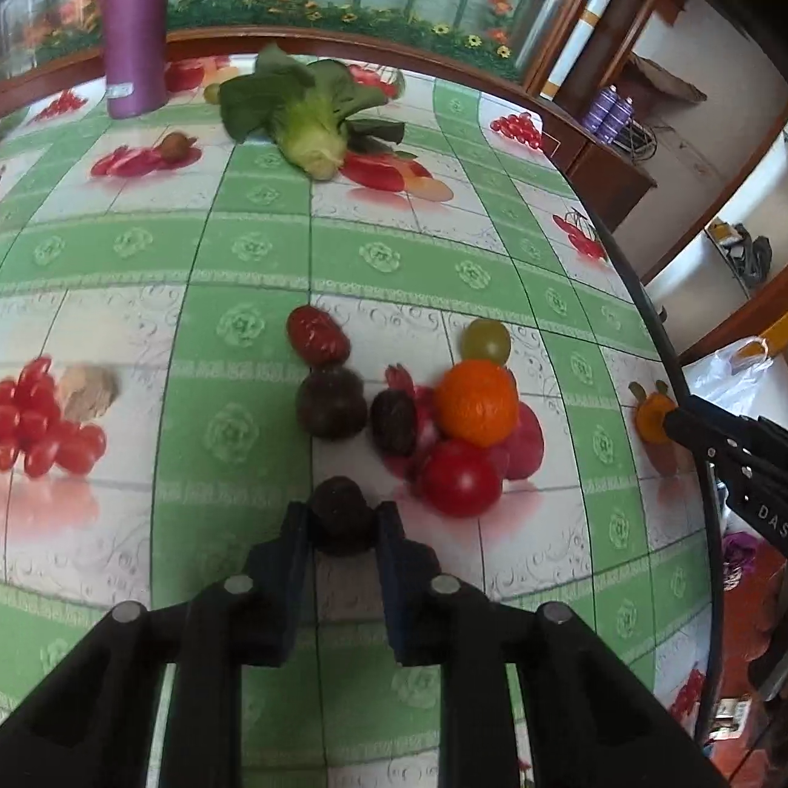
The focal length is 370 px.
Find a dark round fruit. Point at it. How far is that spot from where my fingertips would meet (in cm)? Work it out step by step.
Where the fingertips would meet: pixel (338, 514), depth ≈ 13.1 cm
Dark round fruit: pixel (393, 408), depth ≈ 13.4 cm
Ahead = object depth − fingertip depth = 13.4 − 13.1 = 0.3 cm
Right of the fingertips ≈ 2.0 cm
Down from the fingertips ≈ -3.8 cm
Distance = √(ahead² + right² + down²) = √(0.3² + 2.0² + (-3.8)²) = 4.3 cm
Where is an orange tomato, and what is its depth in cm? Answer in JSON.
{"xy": [474, 400], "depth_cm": 13.0}
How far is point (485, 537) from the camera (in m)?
0.138
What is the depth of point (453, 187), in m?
0.242
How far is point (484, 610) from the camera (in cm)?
6.6
